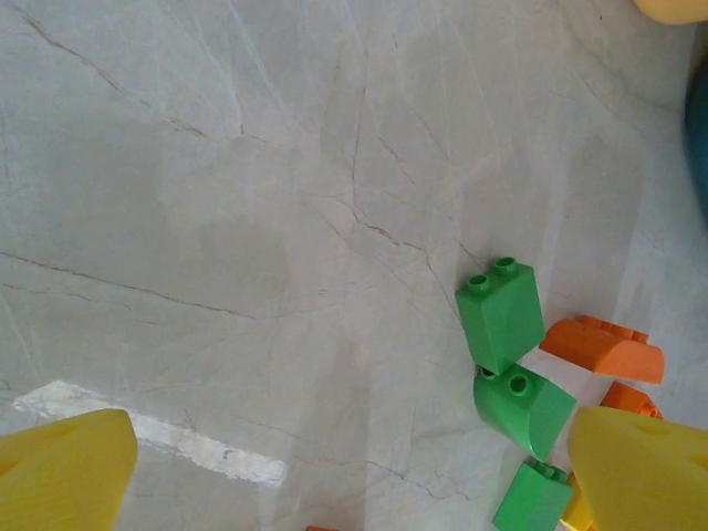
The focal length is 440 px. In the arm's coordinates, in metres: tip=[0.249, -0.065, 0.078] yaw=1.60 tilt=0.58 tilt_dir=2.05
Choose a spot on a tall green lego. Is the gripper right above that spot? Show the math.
Tall green lego: pixel (498, 301)
Where the gripper would land: (254, 339)
Gap right in the image ~ 0.096 m
Gap up in the image ~ 0.003 m
Image right, in the arm's axes = (cos(yaw), sin(yaw)) = (cos(1.60), sin(1.60)) = (-0.029, 1.000)
Image up, in the arm's axes = (-sin(yaw), cos(yaw)) = (-1.000, -0.029)
Move = gap right * image right + gap up * image up = 0.096 * (-0.029, 1.000) + 0.003 * (-1.000, -0.029) = (-0.006, 0.096) m
Goal = tip + move = (0.249, -0.065) + (-0.006, 0.096) = (0.243, 0.031) m
Distance to move = sqrt((-0.006)**2 + 0.096**2) = 0.096 m
Lined up (within 0.02 m)? 0.096 >= 0.02, so no
